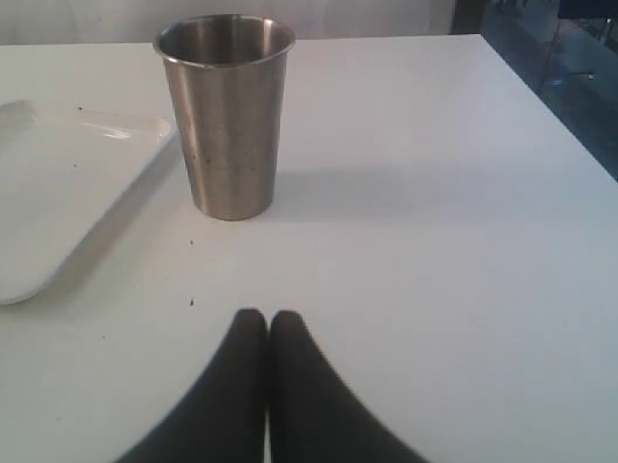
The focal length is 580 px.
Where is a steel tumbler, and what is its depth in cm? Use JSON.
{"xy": [226, 115], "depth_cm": 35.0}
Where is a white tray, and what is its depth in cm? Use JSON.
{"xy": [5, 203], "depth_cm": 43.5}
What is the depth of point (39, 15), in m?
0.731
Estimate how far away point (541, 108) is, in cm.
56.0
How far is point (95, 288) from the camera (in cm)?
35.9
